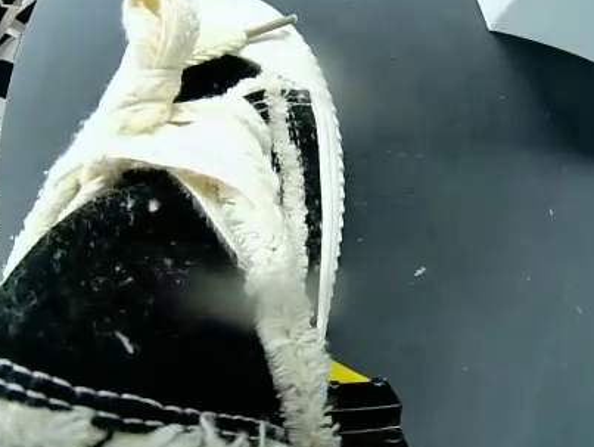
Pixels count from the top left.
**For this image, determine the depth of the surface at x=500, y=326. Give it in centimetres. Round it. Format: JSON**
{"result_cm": 14}

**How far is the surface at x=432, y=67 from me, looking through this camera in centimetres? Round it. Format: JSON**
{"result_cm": 14}

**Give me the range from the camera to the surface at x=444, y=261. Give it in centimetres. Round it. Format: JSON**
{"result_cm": 14}

